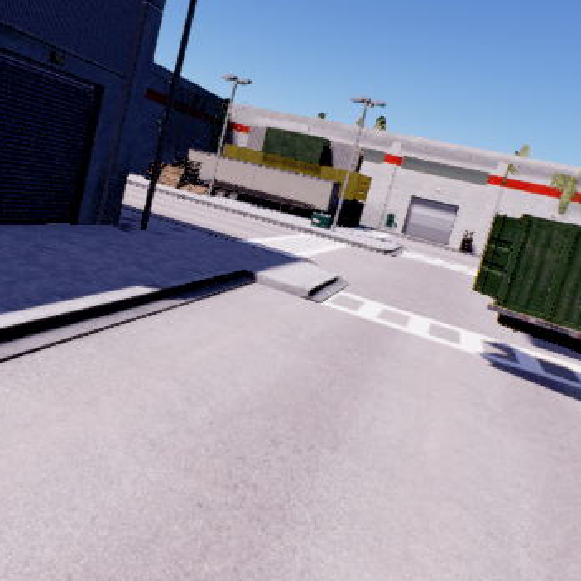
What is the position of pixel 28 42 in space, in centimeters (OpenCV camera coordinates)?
(-657, -623, 1191)

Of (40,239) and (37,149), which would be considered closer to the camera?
(40,239)

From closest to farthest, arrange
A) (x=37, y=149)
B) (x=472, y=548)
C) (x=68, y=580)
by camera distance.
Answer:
(x=68, y=580), (x=472, y=548), (x=37, y=149)

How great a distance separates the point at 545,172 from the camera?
58.0 meters

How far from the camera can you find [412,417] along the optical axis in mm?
8988

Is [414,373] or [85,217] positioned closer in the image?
[414,373]

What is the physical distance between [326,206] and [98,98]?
115 ft

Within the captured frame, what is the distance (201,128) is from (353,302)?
49.9m

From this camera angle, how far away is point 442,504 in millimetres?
6675

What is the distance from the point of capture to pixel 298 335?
1171 centimetres

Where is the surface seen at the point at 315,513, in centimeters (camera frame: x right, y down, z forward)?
(19, 219, 568)

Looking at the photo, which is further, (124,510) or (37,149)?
(37,149)

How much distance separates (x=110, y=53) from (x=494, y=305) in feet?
41.5

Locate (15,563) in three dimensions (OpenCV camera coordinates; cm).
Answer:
(-202, 198, 387)

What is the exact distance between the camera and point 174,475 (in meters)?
5.50

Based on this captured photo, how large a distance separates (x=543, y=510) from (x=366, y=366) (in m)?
4.11

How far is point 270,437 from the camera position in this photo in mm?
6908

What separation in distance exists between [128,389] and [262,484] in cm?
224

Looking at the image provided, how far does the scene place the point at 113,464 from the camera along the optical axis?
5.35 m

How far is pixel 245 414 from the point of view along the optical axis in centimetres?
731

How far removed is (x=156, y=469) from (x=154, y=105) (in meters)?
50.7

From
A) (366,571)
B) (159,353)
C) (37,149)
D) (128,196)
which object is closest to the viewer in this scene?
(366,571)

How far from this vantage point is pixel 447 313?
763 inches
